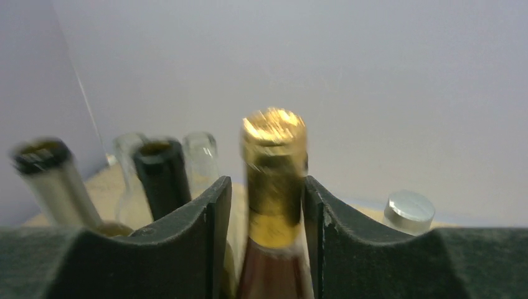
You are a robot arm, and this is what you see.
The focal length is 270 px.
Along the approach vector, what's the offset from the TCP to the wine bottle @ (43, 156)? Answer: That'd be 1.7 centimetres.
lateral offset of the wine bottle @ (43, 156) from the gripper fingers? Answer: Probably 13.4 centimetres left.
